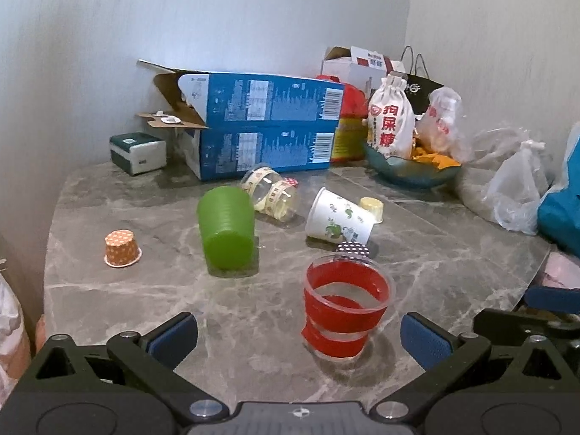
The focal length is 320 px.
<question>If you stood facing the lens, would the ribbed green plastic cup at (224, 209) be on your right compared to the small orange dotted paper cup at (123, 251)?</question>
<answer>no</answer>
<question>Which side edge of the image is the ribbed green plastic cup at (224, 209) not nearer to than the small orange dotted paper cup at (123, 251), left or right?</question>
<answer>left</answer>
